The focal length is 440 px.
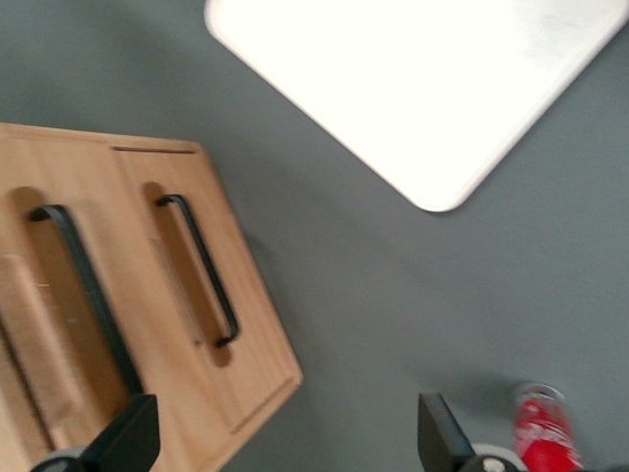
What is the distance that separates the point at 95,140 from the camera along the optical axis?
1.279ft

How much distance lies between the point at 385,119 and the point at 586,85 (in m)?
0.190

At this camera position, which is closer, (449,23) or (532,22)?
(532,22)

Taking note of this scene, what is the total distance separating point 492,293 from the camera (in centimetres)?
47.5

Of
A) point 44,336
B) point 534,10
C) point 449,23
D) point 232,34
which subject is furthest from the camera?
point 232,34

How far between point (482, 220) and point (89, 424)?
401mm

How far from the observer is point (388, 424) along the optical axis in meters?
0.549

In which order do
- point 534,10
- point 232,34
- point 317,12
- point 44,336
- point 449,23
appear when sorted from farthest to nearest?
point 232,34, point 317,12, point 449,23, point 534,10, point 44,336

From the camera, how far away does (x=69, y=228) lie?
0.314 m

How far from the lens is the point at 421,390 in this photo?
52.5 centimetres

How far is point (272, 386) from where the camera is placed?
0.515m

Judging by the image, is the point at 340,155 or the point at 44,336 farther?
the point at 340,155

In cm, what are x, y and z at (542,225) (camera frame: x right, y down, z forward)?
(23.0, -1.1, 44.6)

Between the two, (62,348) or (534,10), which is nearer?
(62,348)

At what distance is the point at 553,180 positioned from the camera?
43.6 cm

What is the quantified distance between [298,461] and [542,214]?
0.456 m

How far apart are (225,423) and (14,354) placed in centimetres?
20.7

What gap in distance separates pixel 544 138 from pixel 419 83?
13.6 centimetres

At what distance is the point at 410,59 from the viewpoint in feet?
1.534

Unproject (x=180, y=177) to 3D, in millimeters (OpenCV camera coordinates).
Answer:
(-157, -69, 517)

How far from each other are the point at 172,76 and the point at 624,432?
669 millimetres

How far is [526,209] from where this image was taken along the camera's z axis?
17.69 inches

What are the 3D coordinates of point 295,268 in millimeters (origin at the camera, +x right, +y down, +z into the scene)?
(-25, 42, 563)
